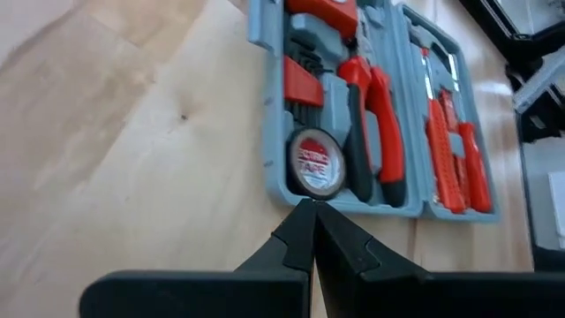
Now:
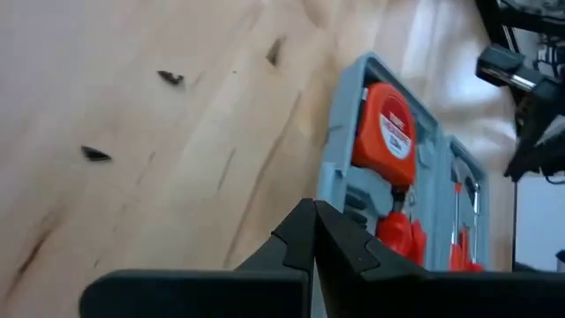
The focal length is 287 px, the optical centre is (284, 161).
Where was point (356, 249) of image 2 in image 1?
on the gripper
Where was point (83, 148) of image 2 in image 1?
out of view
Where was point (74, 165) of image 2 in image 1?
out of view
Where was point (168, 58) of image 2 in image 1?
out of view
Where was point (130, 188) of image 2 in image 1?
out of view
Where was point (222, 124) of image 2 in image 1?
out of view
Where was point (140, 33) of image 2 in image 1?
out of view
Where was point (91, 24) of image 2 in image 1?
out of view
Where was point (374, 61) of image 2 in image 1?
out of view
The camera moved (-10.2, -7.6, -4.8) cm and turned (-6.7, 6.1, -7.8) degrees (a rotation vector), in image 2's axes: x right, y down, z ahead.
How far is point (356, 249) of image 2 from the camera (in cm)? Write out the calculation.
Same point in image 1: it moves with the camera, so can't triangulate
Estimated depth ≈ 6.7 cm
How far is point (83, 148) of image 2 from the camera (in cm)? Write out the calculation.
Same point in image 1: out of view, so can't triangulate
Estimated depth ≈ 9.8 cm
